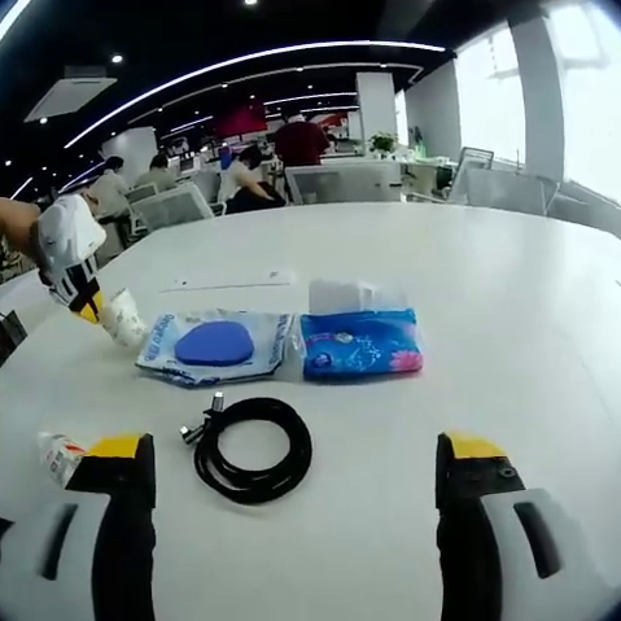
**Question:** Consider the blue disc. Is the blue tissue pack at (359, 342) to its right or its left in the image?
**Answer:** right

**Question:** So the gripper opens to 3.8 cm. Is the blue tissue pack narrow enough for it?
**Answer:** no

